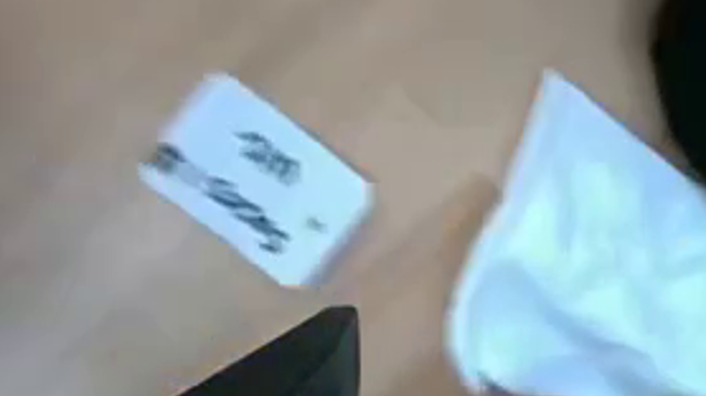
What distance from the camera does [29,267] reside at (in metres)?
0.223

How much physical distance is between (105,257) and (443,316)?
0.090 metres

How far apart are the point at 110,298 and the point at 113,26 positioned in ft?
0.230

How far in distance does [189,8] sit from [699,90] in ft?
0.417

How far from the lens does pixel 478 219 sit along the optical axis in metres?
0.220

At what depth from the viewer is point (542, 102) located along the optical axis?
0.684 ft

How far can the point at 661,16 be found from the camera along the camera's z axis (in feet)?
0.656

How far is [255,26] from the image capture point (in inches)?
8.00

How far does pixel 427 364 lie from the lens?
0.234 m

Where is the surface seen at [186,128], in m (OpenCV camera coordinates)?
(-0.040, -0.017, 0.211)

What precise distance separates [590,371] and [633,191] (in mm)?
53

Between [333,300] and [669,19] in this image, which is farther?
[333,300]

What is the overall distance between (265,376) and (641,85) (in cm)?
15.7

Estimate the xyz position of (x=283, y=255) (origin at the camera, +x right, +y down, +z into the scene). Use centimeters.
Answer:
(-1.7, 1.5, 22.1)

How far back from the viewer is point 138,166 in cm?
21.4

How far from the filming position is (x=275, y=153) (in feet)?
0.700

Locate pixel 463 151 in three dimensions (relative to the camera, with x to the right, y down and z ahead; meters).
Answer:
(0.029, -0.012, 0.214)

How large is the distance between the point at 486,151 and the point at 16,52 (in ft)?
0.374

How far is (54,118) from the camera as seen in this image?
0.210m
